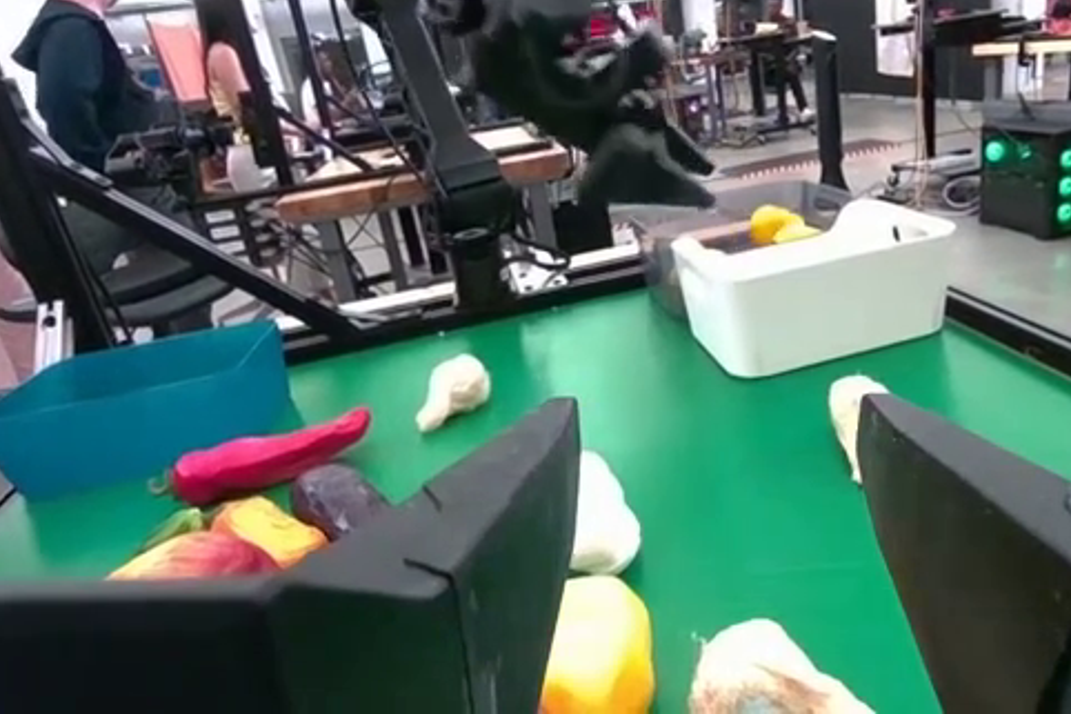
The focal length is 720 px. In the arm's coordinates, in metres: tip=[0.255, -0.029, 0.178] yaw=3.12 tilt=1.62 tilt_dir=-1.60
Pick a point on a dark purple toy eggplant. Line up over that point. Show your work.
Dark purple toy eggplant: at (336, 501)
Going straight down, the gripper lands: below the picture
Error right in the picture ≈ -0.194 m
Error up in the picture ≈ 0.236 m
Picture right, in the arm's axes = (cos(yaw), sin(yaw)) = (cos(3.12), sin(3.12)) = (-1.000, 0.022)
Picture up, in the arm's axes = (-sin(yaw), cos(yaw)) = (-0.022, -1.000)
Move = error right × picture right + error up × picture up = -0.194 × (-1.000, 0.022) + 0.236 × (-0.022, -1.000) = (0.189, -0.240) m
New position = tip + move = (0.255, -0.029) + (0.189, -0.240) = (0.444, -0.269) m
Distance to move = √(0.189² + (-0.240)²) = 0.305 m
Lined up before the move (within 0.02 m)? 0.305 ≥ 0.02, so no
